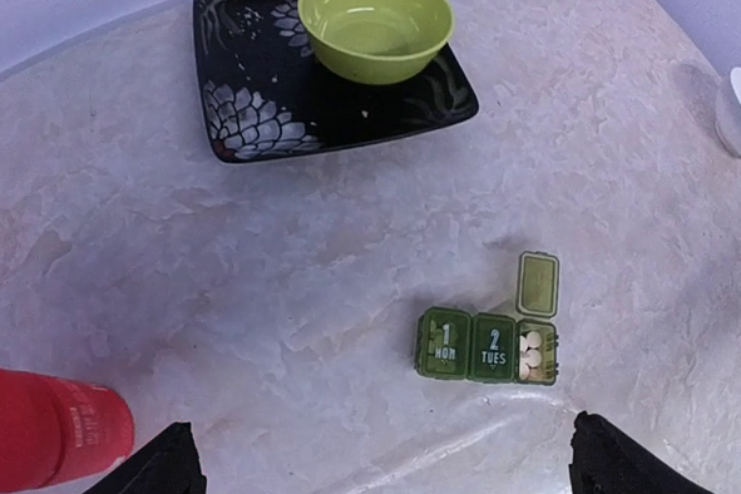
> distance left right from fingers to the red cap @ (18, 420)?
I'd say 0.132 m to the left.
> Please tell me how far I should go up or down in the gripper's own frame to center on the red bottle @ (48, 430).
Move 0.039 m down.
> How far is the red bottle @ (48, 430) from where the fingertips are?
0.138 m in a straight line.
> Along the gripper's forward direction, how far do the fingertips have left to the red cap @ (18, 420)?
I'd say 0.009 m.
